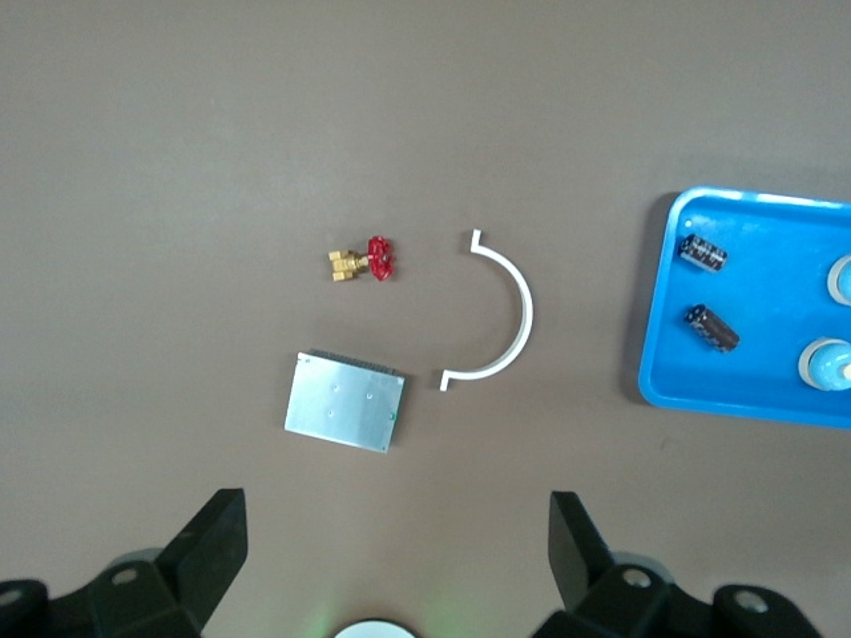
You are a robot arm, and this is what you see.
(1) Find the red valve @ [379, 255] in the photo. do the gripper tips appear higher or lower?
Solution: In the photo, the gripper tips appear lower than the red valve @ [379, 255].
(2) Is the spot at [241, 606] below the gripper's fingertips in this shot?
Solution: Yes.
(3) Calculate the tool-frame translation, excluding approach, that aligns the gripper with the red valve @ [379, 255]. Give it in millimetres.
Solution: It's 48 mm left and 103 mm up.
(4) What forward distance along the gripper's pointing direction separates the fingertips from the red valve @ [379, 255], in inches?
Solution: Around 17.1 in forward.
